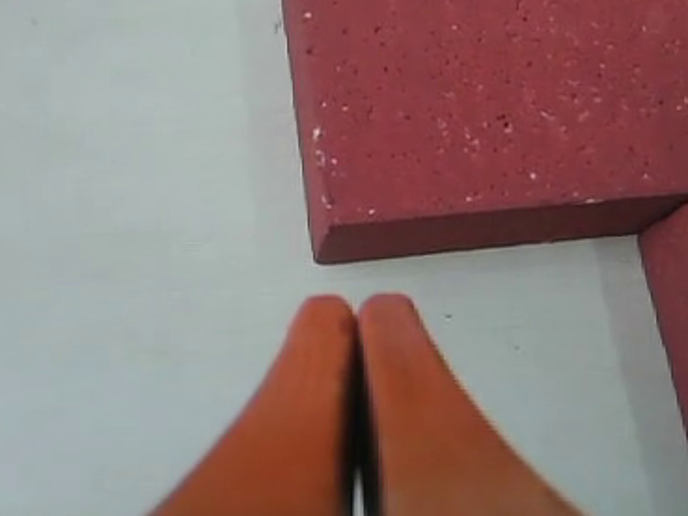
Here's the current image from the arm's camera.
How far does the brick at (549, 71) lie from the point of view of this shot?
About 32.1 centimeters.
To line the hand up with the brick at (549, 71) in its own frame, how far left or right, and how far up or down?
It's 6.9 centimeters to the right and 2.4 centimeters down.
